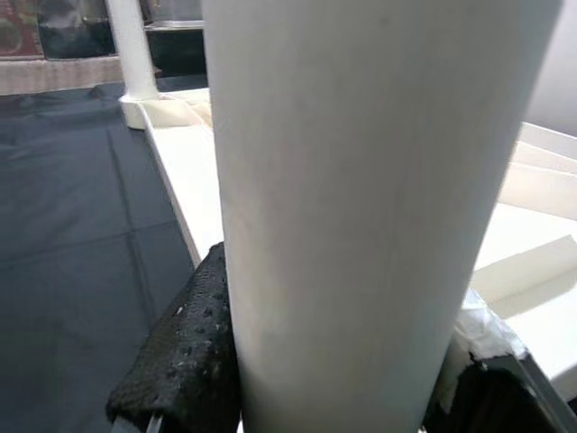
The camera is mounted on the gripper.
Give the range difference of the surface at (x=50, y=77) relative to the surface at (x=168, y=115). Measure in meters.
Answer: 0.650 m
Compared to the surface at (x=51, y=222), how much farther from the lens is the surface at (x=59, y=72), in meters?
Answer: 0.838 m
Determine whether the surface at (x=43, y=354) or the surface at (x=36, y=77) is closer to the camera.
Answer: the surface at (x=43, y=354)
how far away is the surface at (x=43, y=354) from the surface at (x=59, y=72)
Measure in meters.
Answer: 1.239 m
Would the surface at (x=195, y=93) be more than 1.1 m from the camera in this shot? (yes/no)
Answer: no
